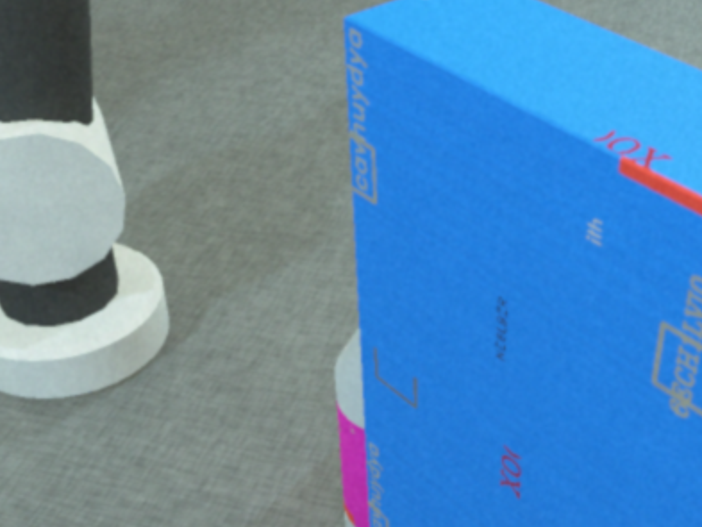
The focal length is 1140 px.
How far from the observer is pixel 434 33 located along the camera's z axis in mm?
331

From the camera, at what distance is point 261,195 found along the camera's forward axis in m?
0.817

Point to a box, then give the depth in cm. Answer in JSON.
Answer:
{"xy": [667, 383], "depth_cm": 28.8}

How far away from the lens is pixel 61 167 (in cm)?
58.0

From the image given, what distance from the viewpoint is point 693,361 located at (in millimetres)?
277

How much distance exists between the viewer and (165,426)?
0.628 m

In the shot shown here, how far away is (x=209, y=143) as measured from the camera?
2.887 ft

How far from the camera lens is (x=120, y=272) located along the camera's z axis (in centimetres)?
68.6
